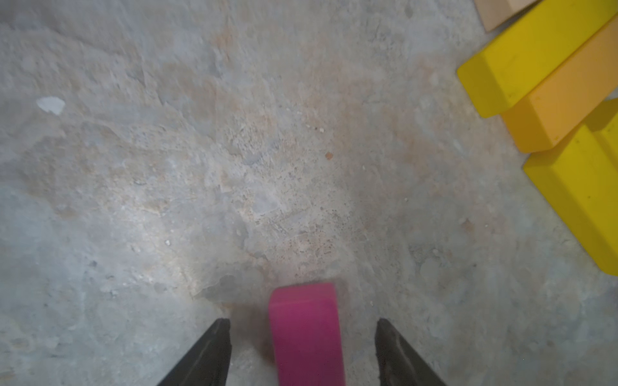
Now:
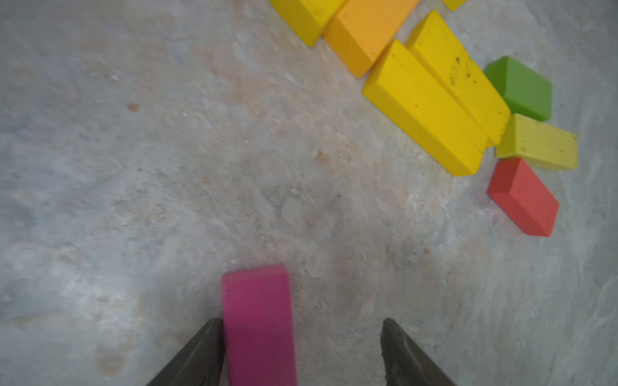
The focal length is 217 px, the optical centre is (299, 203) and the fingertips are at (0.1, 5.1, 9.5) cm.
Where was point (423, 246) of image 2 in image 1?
[547, 337]
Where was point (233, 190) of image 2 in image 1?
[386, 240]
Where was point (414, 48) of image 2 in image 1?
[600, 134]
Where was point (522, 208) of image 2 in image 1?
out of view
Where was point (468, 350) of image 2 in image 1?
out of view
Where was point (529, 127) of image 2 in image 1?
out of view
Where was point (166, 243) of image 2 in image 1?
[326, 273]
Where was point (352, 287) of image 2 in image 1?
[466, 356]
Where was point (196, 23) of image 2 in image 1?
[390, 89]
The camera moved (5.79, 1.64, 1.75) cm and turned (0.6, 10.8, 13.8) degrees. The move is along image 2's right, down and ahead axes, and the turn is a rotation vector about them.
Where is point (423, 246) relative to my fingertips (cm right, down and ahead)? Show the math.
In image 1: (547, 337)
Lens distortion: small
With the camera's turn undone = (547, 337) rotated by (-0.6, -10.8, -13.8) degrees = (489, 268)
Shift in x = 489 - 423 = 66 px
Pixels from centre = 489 - 299 = 190 px
Depth = (focal length × move right - pixels from centre × move ahead) / shift = (217 × 5.79 - 190 × 1.75) / 66 = (1256.43 - 332.5) / 66 = 923.93 / 66 = 14.0 cm
Right of the camera ≈ 7.9 cm
Down from the camera ≈ 2.6 cm
From the fingertips = (right, down, depth) - fingertips = (7.9, 2.6, 14.0) - (0.1, 5.1, 9.5) = (7.8, -2.5, 4.5) cm
Between the fingers? no
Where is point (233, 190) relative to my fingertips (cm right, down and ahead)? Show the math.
In image 1: (386, 240)
Lens distortion: small
With the camera's turn undone = (386, 240) rotated by (-0.6, -10.8, -13.8) degrees = (348, 224)
Shift in x = 348 - 233 = 115 px
Pixels from centre = 348 - 299 = 49 px
Depth = (focal length × move right - pixels from centre × move ahead) / shift = (217 × 5.79 - 49 × 1.75) / 115 = (1256.43 - 85.75) / 115 = 1170.68 / 115 = 10.2 cm
Right of the camera = (x - centre x) × depth / focal length = (233 - 299) × 10.2 / 217 = -3.1 cm
Down from the camera = (y - centre y) × depth / focal length = (190 - 203) × 10.2 / 217 = -0.6 cm
From the fingertips = (right, down, depth) - fingertips = (-3.1, -0.6, 10.2) - (0.1, 5.1, 9.5) = (-3.2, -5.7, 0.7) cm
Between the fingers? no
